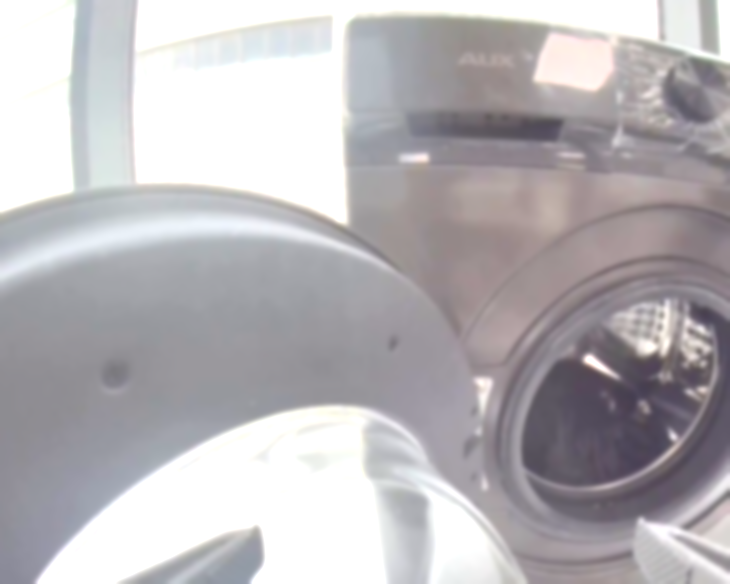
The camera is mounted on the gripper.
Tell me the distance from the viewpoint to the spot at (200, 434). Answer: 4.9 inches
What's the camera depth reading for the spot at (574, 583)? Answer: 15.0 inches
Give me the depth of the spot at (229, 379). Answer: 5.2 inches
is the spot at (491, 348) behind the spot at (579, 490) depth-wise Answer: no
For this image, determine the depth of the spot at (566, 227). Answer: 11.7 inches
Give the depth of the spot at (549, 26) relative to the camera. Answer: 10.5 inches
